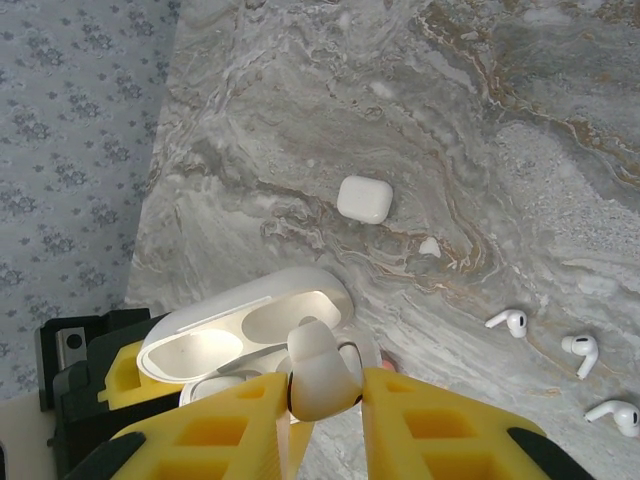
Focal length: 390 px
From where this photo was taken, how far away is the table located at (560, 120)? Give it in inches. Depth: 12.4 in.
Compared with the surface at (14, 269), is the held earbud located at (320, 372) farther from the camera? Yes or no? no
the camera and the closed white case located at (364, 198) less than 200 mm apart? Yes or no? no
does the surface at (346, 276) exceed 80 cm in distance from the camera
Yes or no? no
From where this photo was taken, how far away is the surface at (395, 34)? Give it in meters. Close to 0.416 m.
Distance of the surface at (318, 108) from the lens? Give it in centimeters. I'd estimate 46.8 cm.
